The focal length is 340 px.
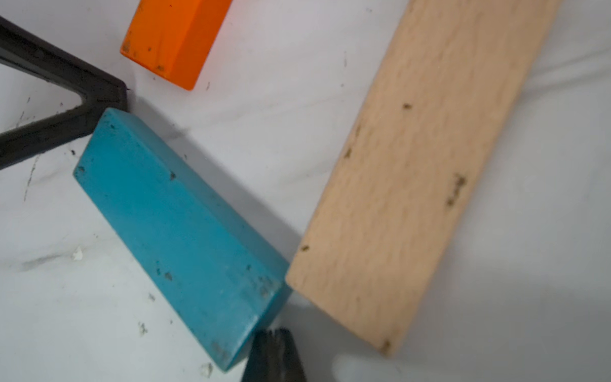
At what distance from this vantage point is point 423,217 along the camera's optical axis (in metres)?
0.078

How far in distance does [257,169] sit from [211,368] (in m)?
0.060

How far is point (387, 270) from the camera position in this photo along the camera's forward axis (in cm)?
8.0

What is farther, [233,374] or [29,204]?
[29,204]

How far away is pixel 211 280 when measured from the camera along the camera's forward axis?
9.3cm

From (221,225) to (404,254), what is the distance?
0.047 metres

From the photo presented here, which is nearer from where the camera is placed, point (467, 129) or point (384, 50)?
point (467, 129)

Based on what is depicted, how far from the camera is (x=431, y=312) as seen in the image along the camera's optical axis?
0.090 metres

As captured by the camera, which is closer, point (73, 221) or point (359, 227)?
point (359, 227)

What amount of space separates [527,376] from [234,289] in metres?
0.069

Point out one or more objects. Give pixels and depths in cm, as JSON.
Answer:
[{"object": "bare beige plank", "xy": [442, 120], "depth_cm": 7.8}, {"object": "scuffed teal block", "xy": [175, 231], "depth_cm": 9.8}]

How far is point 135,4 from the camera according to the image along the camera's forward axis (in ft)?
0.441

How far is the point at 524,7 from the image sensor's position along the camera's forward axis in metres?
0.073

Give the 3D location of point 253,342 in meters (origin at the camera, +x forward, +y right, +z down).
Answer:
(0.093, -0.014, 0.037)

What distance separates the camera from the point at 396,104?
8.0cm

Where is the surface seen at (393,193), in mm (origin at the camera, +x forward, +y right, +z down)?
(80, 20, 0)

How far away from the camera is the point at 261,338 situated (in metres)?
0.092

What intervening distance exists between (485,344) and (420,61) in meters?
0.062
